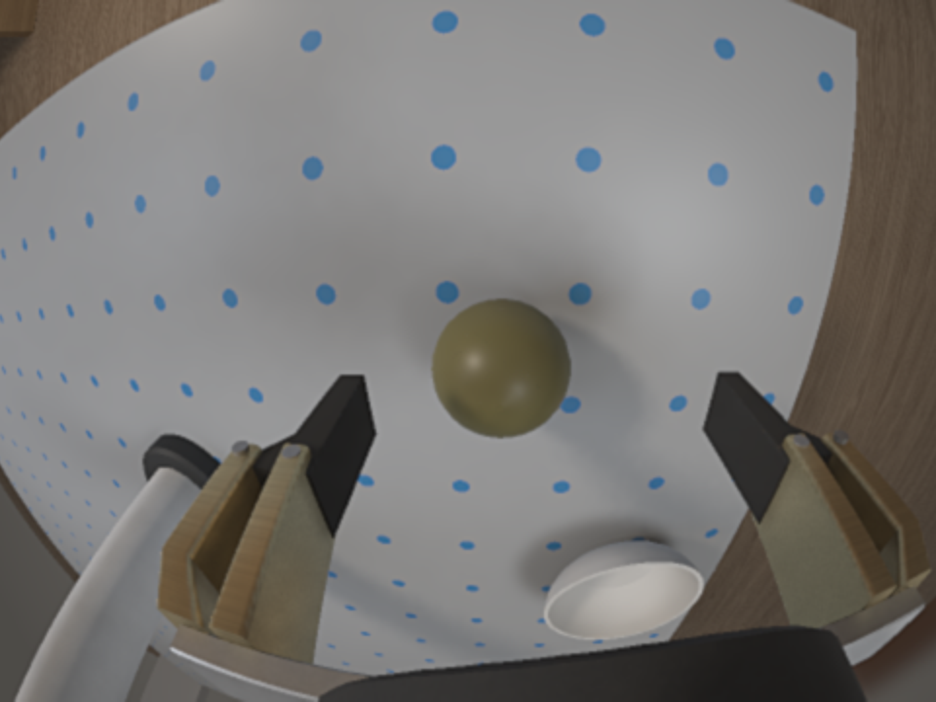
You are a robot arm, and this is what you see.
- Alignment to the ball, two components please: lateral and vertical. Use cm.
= 1.3 to the left, 0.4 up
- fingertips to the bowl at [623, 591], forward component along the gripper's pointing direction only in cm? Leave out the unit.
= 6.6
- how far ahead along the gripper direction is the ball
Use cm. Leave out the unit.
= 1.9
